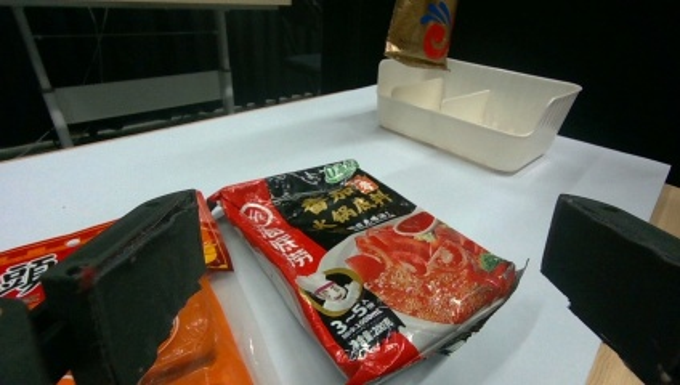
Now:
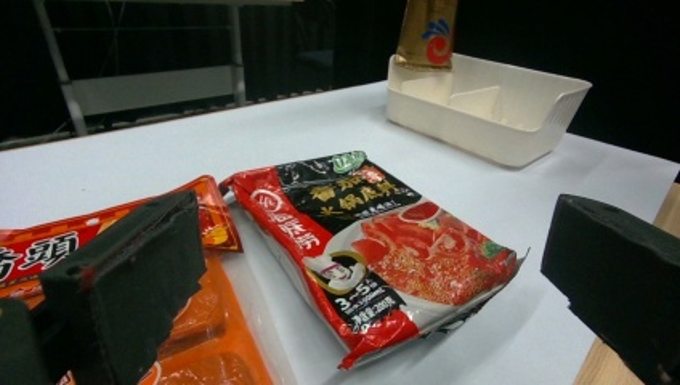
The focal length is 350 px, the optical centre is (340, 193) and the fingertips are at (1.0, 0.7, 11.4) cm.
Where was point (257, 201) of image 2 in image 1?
[247, 215]
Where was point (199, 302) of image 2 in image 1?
[187, 329]
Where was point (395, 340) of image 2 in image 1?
[395, 366]
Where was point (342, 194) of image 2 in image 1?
[334, 206]
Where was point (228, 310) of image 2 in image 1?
[218, 335]
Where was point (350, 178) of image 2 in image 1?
[342, 189]
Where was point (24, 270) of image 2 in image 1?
out of view
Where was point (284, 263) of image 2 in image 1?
[277, 282]
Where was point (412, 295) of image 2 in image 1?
[411, 316]
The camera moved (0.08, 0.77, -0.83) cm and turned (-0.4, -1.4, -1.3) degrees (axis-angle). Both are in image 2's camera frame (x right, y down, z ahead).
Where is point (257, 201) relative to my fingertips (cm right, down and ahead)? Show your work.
Same point in image 1: (247, 215)
Lens distortion: small
Without the rotation = (247, 215) rotated by (0.4, 1.4, 1.3) degrees = (256, 210)
Shift in y = 210 − 201 = 9 px, too small to triangulate
Estimated depth ≈ 28.3 cm
Right of the camera = (x − centre x) × depth ÷ focal length = (257 − 340) × 28.3 ÷ 350 = -6.7 cm
Down from the camera = (y − centre y) × depth ÷ focal length = (201 − 193) × 28.3 ÷ 350 = 0.6 cm
Offset = (right, down, depth) − fingertips = (-6.7, 0.6, 28.3) − (1.0, 0.7, 11.4) = (-7.7, -0.1, 16.9) cm
Between the fingers? no
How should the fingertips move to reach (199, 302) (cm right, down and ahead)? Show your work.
Same point in image 1: (187, 329)
Lens distortion: small
Without the rotation = (187, 329) rotated by (0.4, 1.4, 1.3) degrees = (195, 321)
Shift in y = 321 − 302 = 19 px
Pixels from centre = 321 − 193 = 128 px
Depth = (focal length × move down − pixels from centre × move ahead) ÷ shift = (350 × 0.77 − 128 × (-0.83)) ÷ 19 = (269.5 − (-106.24)) ÷ 19 = 375.74 ÷ 19 = 19.8 cm
Right of the camera = (x − centre x) × depth ÷ focal length = (199 − 340) × 19.8 ÷ 350 = -8.0 cm
Down from the camera = (y − centre y) × depth ÷ focal length = (302 − 193) × 19.8 ÷ 350 = 6.2 cm
Offset = (right, down, depth) − fingertips = (-8.0, 6.2, 19.8) − (1.0, 0.7, 11.4) = (-9.0, 5.5, 8.4) cm
Between the fingers? no
